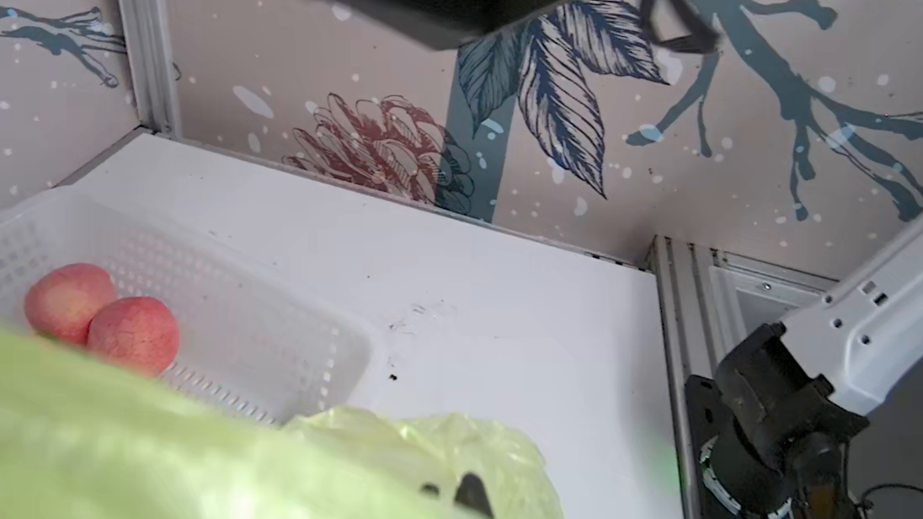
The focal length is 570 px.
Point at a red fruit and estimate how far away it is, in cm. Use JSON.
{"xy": [76, 291], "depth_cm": 47.2}
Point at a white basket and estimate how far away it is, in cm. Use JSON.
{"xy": [278, 357], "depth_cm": 47.7}
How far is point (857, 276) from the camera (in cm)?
38.8
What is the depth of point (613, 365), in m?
0.577
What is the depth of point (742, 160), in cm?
68.5
